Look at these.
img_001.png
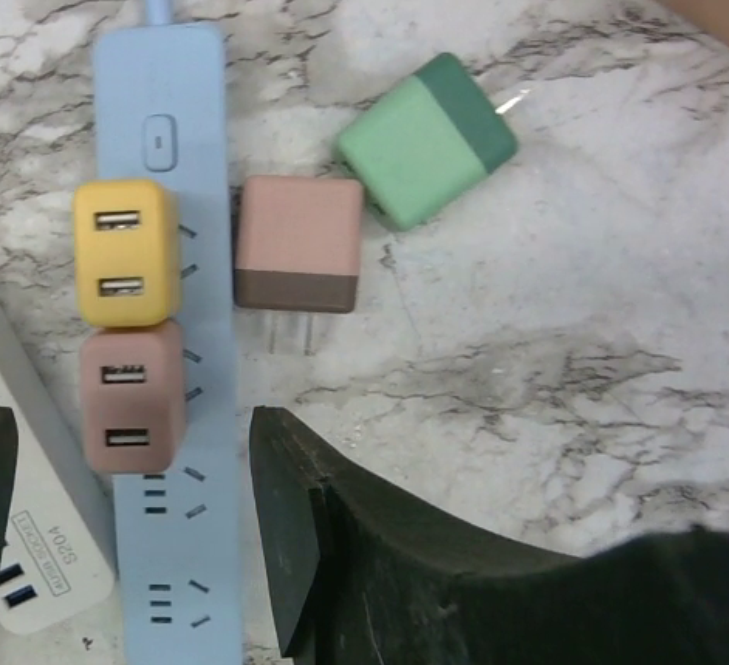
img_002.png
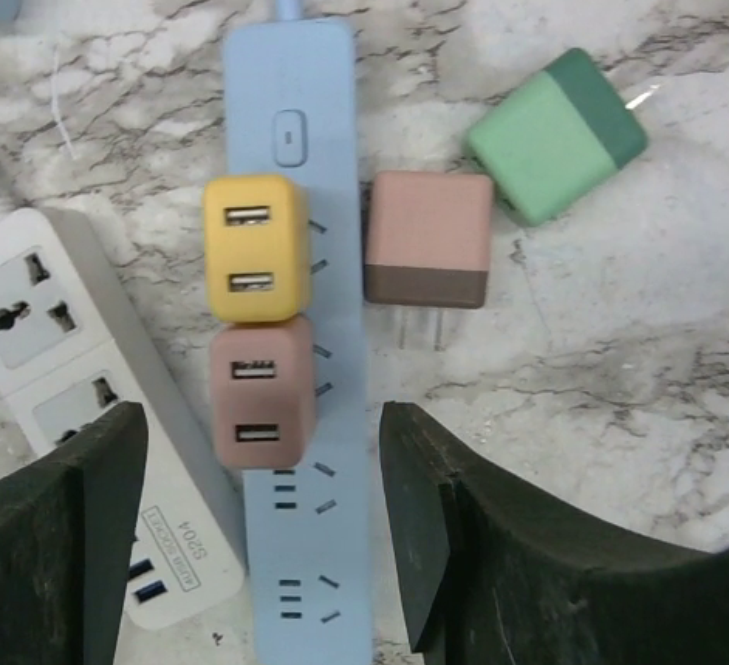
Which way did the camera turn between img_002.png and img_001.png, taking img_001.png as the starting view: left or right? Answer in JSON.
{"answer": "left"}

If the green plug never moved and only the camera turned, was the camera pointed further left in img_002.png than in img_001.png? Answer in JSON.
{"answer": "yes"}

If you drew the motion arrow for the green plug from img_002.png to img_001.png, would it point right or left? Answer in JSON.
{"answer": "left"}

